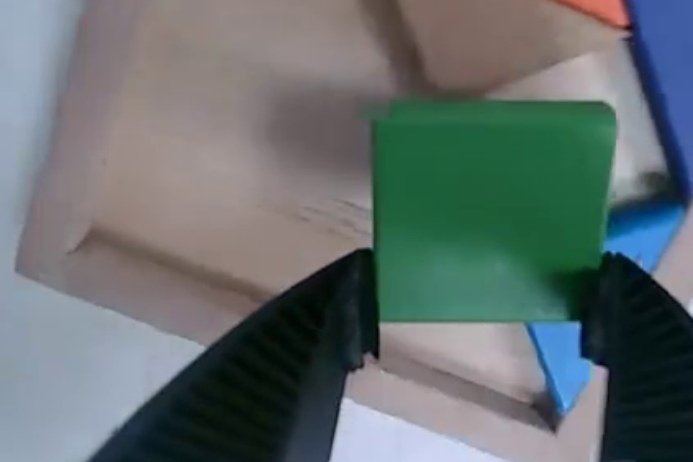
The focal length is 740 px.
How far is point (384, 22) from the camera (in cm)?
12.9
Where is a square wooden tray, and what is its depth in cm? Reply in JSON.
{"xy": [76, 258], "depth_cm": 14.3}
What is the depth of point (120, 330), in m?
0.149
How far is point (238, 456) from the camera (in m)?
0.085
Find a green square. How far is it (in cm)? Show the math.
Position in the image: (492, 208)
Opposite edges: (374, 212), (608, 212)
Size in the image = 608 − 374 = 234 px
Physical size ≈ 3.6 cm
Distance from the camera = focal length × physical size ÷ size in the image = 740 × 3.6 ÷ 234 = 11.4 cm
